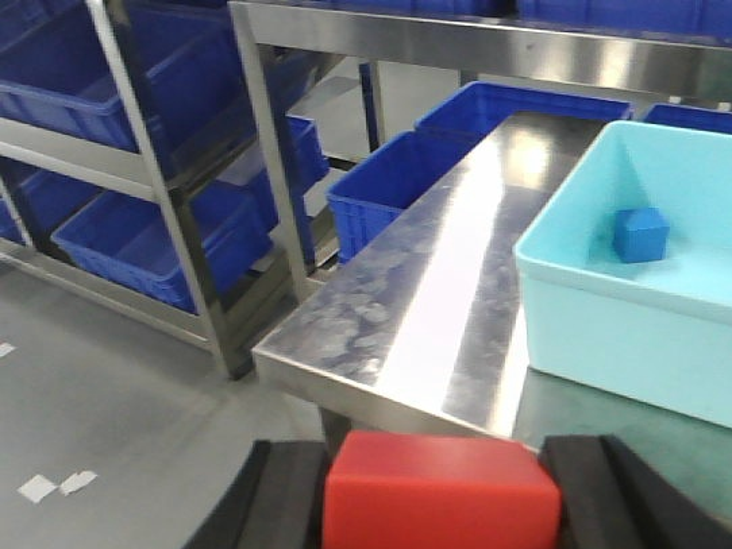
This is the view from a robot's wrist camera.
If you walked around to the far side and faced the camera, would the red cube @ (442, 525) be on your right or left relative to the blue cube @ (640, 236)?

Right

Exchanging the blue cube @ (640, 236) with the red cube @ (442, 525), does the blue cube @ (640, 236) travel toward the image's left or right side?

Left

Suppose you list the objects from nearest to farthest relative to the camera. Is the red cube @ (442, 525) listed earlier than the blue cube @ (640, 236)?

Yes

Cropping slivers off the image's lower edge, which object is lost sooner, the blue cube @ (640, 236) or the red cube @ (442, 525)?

The red cube

